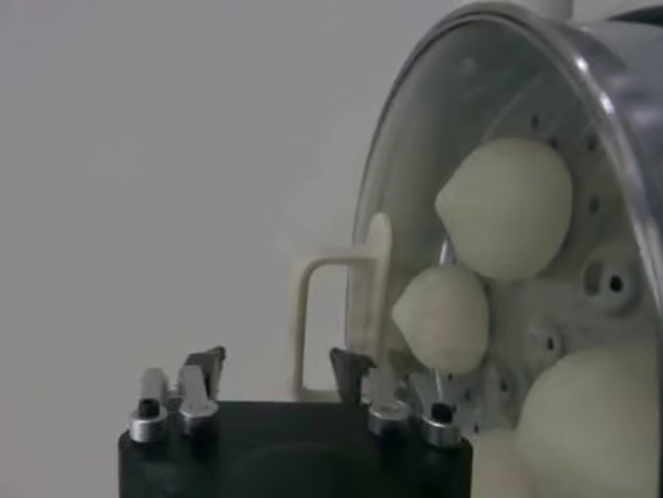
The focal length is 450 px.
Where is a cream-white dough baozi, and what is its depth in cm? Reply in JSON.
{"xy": [502, 200], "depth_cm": 21.6}
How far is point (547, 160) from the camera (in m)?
0.214
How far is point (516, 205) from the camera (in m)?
0.213
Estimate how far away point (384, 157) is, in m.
0.297
